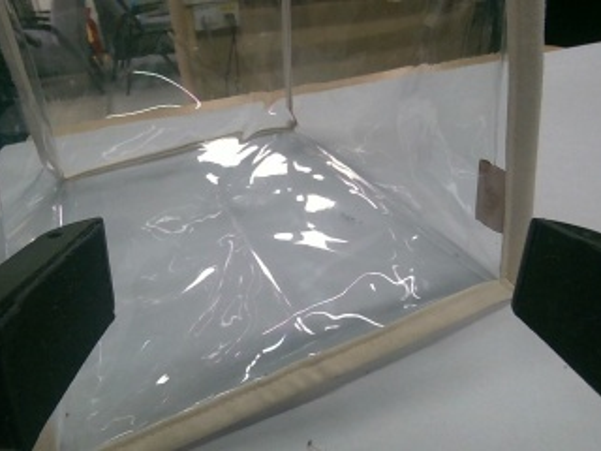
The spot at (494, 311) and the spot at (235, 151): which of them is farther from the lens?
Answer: The spot at (235, 151)
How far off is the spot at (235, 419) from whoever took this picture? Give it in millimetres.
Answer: 149 mm
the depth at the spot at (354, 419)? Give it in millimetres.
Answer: 152 mm
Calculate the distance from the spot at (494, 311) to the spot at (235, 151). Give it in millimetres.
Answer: 243 mm
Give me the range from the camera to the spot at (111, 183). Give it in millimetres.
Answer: 316 mm
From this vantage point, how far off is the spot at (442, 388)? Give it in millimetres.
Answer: 162 mm
